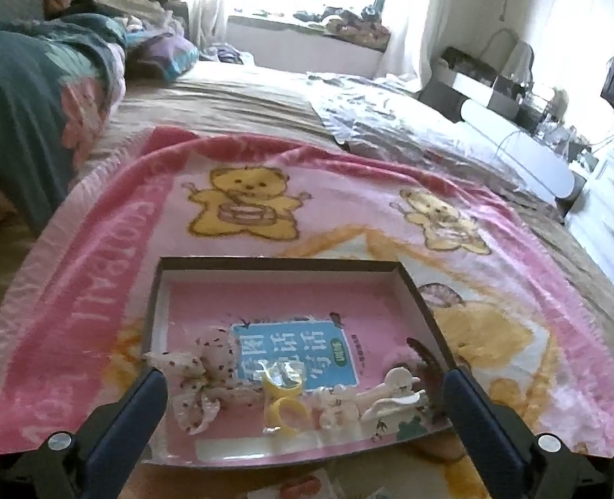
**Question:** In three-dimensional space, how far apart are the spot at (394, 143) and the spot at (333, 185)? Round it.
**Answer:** 37 cm

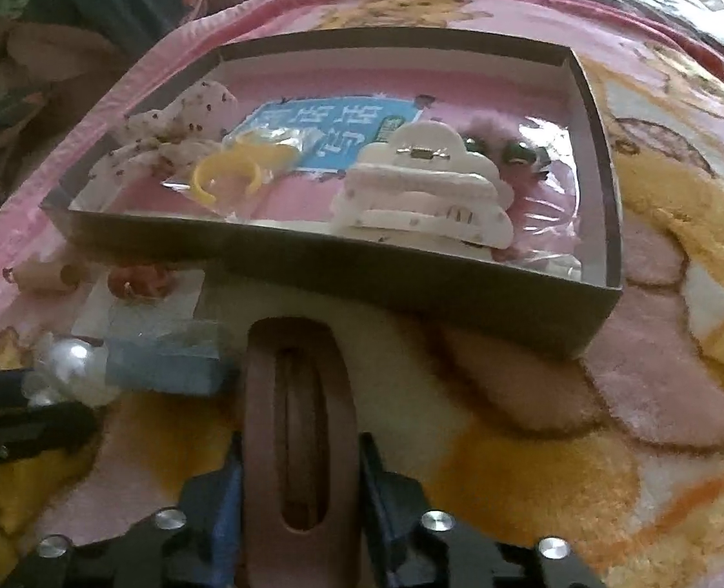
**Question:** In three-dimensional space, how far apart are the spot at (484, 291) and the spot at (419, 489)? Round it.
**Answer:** 6 cm

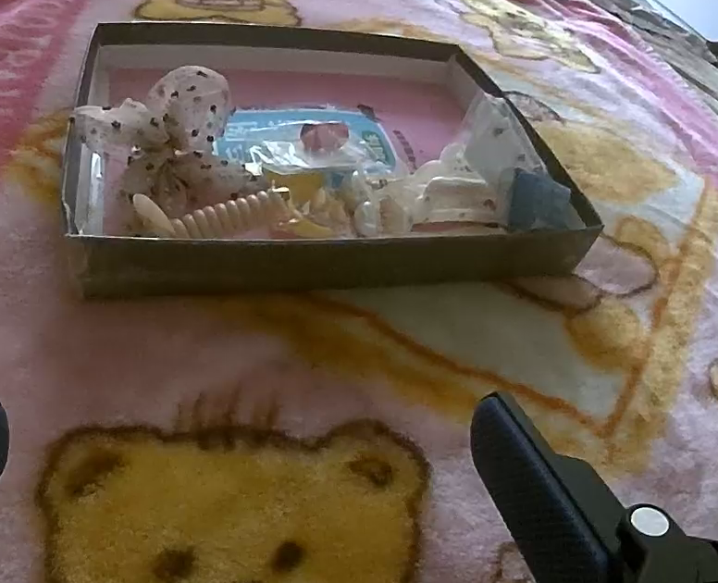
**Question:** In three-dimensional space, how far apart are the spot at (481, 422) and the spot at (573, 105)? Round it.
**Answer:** 51 cm

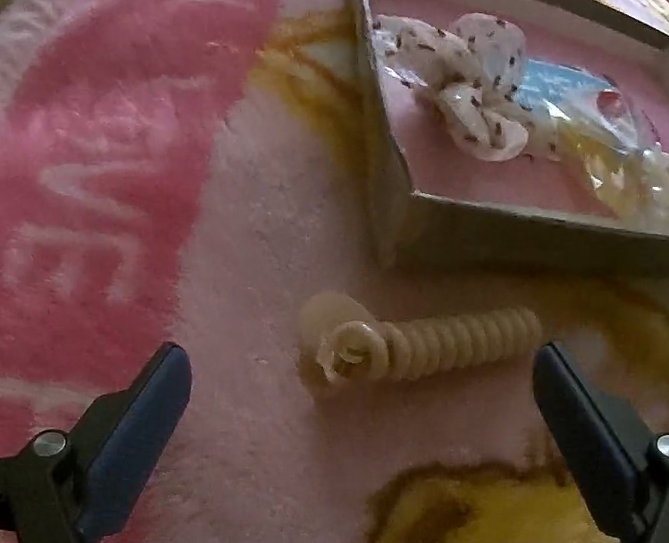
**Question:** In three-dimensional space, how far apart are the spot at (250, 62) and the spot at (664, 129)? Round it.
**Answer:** 29 cm

